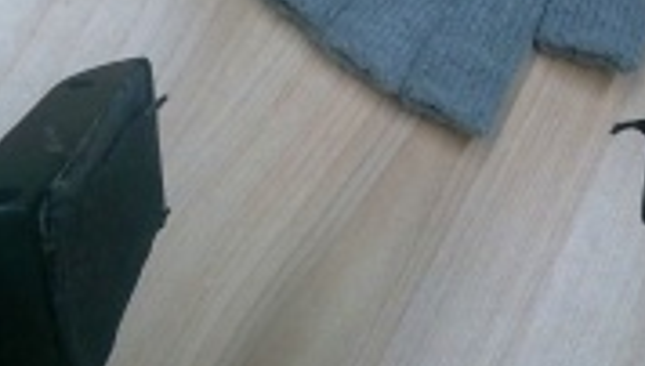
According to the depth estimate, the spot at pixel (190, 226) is 182 mm from the camera.
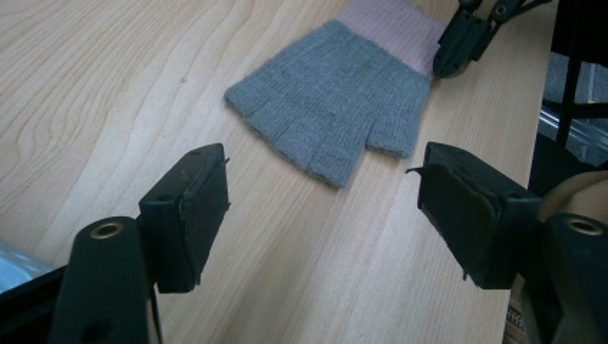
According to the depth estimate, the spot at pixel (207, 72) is 201 mm from the camera.
